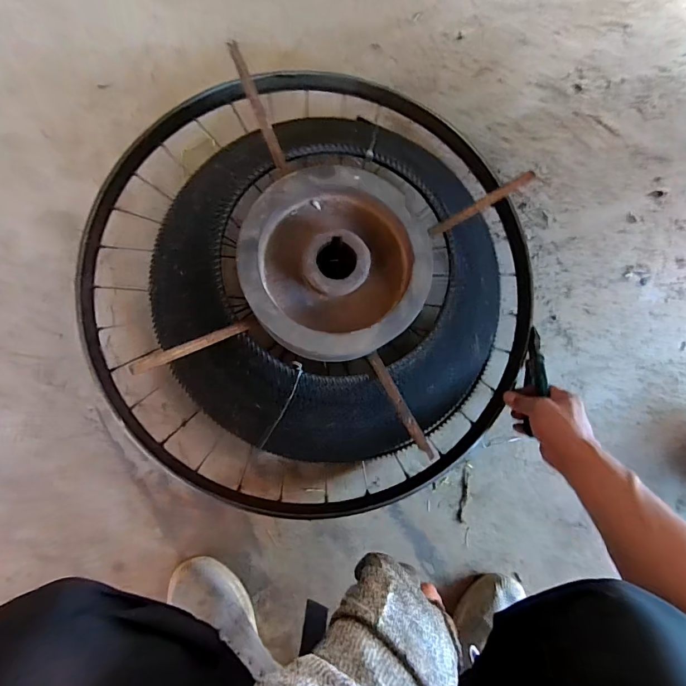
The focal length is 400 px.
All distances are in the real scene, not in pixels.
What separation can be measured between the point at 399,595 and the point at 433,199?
40.5 centimetres

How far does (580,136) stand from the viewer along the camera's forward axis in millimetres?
697

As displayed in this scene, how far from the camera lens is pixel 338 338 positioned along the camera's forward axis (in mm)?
390

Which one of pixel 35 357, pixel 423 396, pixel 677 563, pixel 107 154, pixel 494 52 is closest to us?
pixel 677 563

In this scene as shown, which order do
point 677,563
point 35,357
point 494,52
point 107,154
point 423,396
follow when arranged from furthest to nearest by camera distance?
1. point 494,52
2. point 107,154
3. point 35,357
4. point 423,396
5. point 677,563

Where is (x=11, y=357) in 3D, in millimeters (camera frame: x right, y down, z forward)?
(-477, 21, 573)

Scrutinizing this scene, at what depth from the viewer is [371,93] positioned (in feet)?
1.96

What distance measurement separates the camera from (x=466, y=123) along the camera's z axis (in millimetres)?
697

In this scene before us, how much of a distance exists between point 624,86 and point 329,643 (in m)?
0.95

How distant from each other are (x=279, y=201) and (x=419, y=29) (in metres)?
0.52

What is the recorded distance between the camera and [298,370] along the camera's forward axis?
1.445 feet

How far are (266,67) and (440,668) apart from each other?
795 millimetres

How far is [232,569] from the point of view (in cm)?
57.9

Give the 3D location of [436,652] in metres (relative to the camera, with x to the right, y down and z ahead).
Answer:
(0.057, 0.190, 0.243)

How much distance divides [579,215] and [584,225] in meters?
0.02

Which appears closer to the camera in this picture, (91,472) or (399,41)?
(91,472)

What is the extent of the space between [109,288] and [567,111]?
2.691ft

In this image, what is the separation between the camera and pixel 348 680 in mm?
207

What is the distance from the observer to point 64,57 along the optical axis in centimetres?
63.3

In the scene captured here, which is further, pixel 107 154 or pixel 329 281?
pixel 107 154

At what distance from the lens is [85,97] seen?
628mm

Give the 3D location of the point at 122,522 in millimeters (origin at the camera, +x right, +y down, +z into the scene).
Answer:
(-322, 264, 582)

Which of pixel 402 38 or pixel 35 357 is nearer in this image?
pixel 35 357
